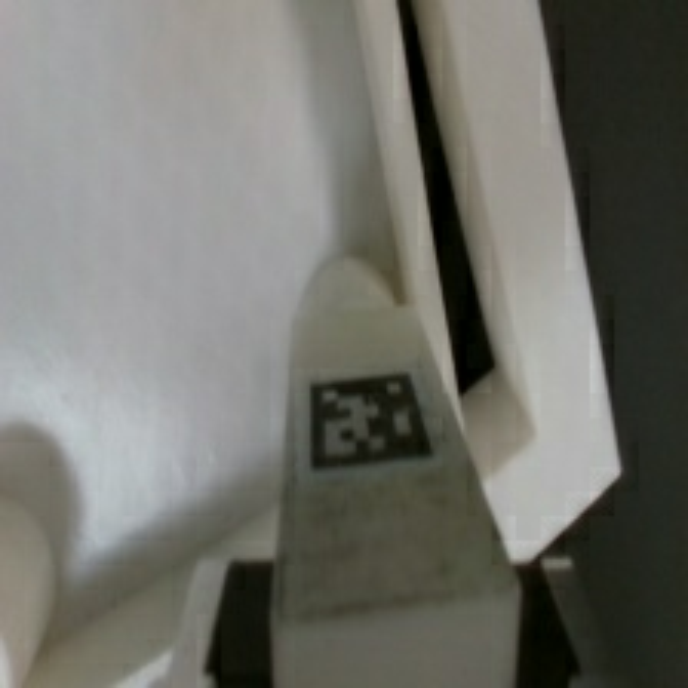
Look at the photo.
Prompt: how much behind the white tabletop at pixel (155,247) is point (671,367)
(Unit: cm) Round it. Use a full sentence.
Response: The distance from the camera to point (671,367) minus the distance to the white tabletop at pixel (155,247) comes out to 3 centimetres.

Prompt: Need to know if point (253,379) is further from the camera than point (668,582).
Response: no

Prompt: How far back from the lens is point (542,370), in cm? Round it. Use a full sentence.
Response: Point (542,370) is at a depth of 13 centimetres.

